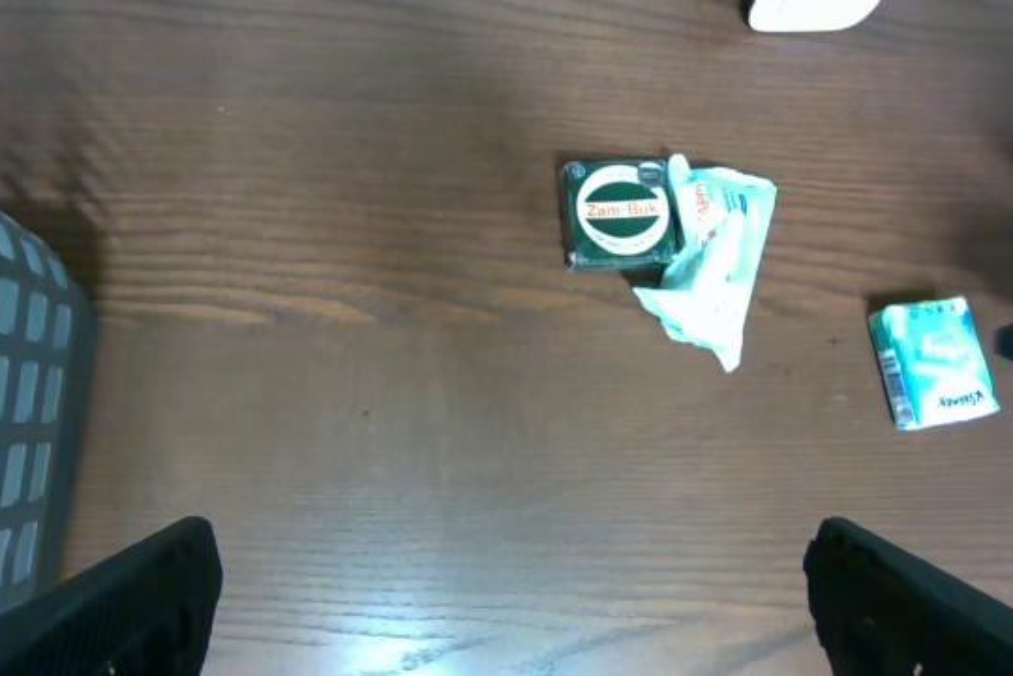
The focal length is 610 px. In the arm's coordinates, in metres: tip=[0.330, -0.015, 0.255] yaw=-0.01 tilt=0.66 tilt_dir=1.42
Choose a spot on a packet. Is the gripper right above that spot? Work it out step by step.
Packet: pixel (925, 338)
Where the gripper would land: (454, 484)
Gap right in the image ≈ 0.285 m
Gap up in the image ≈ 0.088 m
Image right, in the arm's axes = (cos(yaw), sin(yaw)) = (cos(-0.01), sin(-0.01)) = (1.000, -0.010)
Image up, in the arm's axes = (-sin(yaw), cos(yaw)) = (0.010, 1.000)
Move = gap right × image right + gap up × image up = 0.285 × (1.000, -0.010) + 0.088 × (0.010, 1.000) = (0.286, 0.085) m
New position = tip + move = (0.330, -0.015) + (0.286, 0.085) = (0.616, 0.070) m
Distance to move = √(0.286² + 0.085²) = 0.298 m
Lined up (within 0.02 m)? 0.298 ≥ 0.02, so no
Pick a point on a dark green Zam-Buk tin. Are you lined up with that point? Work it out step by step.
Dark green Zam-Buk tin: pixel (621, 228)
Where the gripper would land: (454, 484)
Gap right in the image ≈ 0.095 m
Gap up in the image ≈ 0.149 m
Image right, in the arm's axes = (cos(yaw), sin(yaw)) = (cos(-0.01), sin(-0.01)) = (1.000, -0.010)
Image up, in the arm's axes = (-sin(yaw), cos(yaw)) = (0.010, 1.000)
Move = gap right × image right + gap up × image up = 0.095 × (1.000, -0.010) + 0.149 × (0.010, 1.000) = (0.096, 0.148) m
New position = tip + move = (0.330, -0.015) + (0.096, 0.148) = (0.426, 0.133) m
Distance to move = √(0.096² + 0.148²) = 0.176 m
Lined up (within 0.02 m)? 0.176 ≥ 0.02, so no
